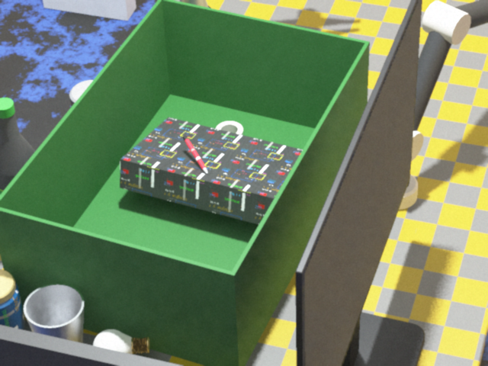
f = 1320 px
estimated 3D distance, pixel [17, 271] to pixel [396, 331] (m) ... 0.60
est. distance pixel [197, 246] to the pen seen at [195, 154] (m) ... 0.16
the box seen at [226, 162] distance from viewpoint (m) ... 2.25
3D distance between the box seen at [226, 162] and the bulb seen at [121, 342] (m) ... 0.40
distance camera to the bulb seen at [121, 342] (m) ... 2.00
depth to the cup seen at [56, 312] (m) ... 2.06
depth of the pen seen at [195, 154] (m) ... 2.23
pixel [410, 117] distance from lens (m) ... 2.00
